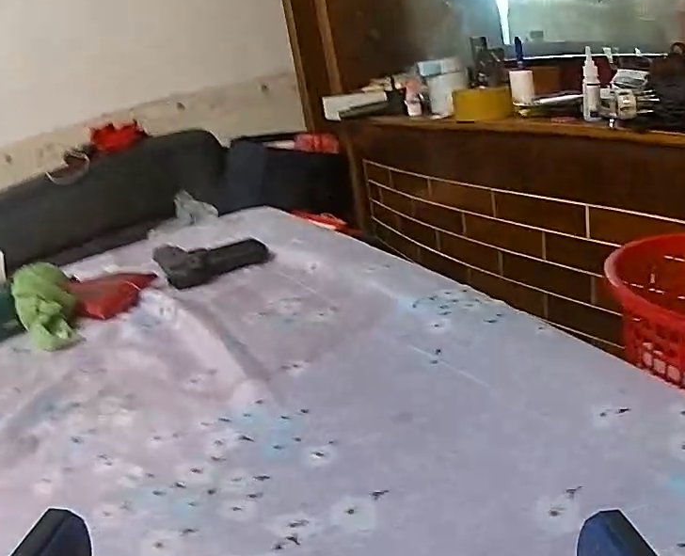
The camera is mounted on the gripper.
The distance between the lens and the surface at (372, 13) is 148.6 centimeters.
Subtracting the depth of the surface at (266, 322) from that of the surface at (608, 5) gives 32.3 centimeters.
The camera sees the surface at (518, 350) at a depth of 36.7 centimeters.
The surface at (10, 122) has a depth from the camera of 160.7 centimeters.
Comparing the surface at (155, 328) and the surface at (211, 74), the smaller distance from the camera belongs to the surface at (155, 328).
